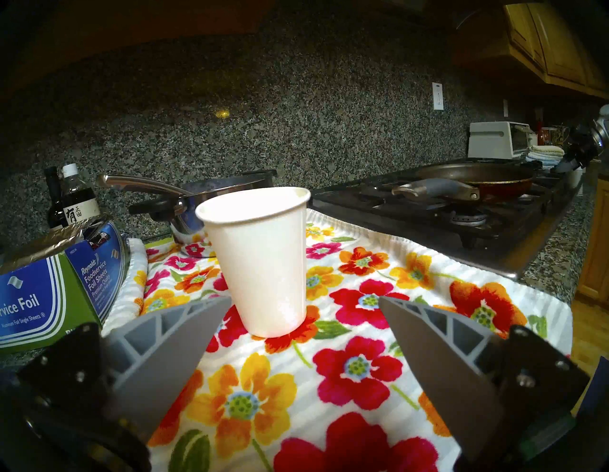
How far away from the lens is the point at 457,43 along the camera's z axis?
31.49 inches

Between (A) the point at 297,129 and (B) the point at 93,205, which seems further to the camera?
(A) the point at 297,129

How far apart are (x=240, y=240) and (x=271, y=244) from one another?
2.0 cm

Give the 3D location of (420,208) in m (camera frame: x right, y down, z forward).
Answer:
(0.194, -0.047, 0.375)

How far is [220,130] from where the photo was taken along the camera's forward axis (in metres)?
0.55

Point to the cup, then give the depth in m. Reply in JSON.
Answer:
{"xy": [260, 264], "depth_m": 0.149}

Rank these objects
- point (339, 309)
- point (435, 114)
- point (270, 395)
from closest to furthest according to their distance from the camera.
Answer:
point (270, 395)
point (339, 309)
point (435, 114)

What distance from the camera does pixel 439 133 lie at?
3.016ft

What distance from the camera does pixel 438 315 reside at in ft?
0.27

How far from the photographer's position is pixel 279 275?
0.16 m

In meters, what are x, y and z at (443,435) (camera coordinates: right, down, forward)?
(0.071, 0.101, 0.094)

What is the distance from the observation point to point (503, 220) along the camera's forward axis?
270 millimetres

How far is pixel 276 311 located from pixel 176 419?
0.09 m

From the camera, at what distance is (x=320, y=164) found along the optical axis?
2.291 feet

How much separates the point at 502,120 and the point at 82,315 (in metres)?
1.93

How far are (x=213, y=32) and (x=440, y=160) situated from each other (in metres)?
0.97

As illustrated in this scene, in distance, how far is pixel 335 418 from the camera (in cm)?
11.5

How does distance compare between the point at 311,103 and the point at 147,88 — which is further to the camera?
the point at 311,103
